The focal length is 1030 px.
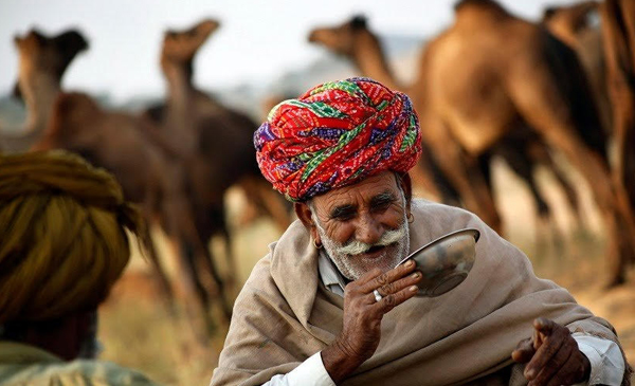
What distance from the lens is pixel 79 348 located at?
293cm

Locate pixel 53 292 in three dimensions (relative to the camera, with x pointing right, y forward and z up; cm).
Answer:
(-66, 258, -25)

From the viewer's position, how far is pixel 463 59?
1050 cm

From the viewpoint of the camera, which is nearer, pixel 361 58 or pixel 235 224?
pixel 361 58

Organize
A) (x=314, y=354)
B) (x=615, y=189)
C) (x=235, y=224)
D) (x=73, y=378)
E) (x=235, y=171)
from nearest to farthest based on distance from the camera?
(x=73, y=378), (x=314, y=354), (x=615, y=189), (x=235, y=171), (x=235, y=224)

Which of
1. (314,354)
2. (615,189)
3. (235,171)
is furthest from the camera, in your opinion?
(235,171)

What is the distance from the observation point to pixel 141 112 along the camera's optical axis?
12.8 metres

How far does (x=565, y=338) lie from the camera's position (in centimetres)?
305

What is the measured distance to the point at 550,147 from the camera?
45.3ft

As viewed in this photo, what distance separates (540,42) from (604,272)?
2.41 m

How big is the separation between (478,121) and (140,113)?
4.32m

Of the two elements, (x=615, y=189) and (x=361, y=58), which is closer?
(x=615, y=189)

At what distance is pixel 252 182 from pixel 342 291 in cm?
1140

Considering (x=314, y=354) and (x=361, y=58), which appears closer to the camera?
(x=314, y=354)

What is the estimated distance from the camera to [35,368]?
7.89ft

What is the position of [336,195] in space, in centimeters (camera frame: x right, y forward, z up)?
(6, 341, -1)

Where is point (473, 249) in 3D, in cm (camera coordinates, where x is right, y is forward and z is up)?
(48, 319, -17)

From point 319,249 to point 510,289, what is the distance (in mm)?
664

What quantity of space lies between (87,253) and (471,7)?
840cm

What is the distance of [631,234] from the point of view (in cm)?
902

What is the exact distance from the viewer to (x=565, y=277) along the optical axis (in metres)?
10.7

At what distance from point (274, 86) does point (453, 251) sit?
71.3 metres

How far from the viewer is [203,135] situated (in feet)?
44.3
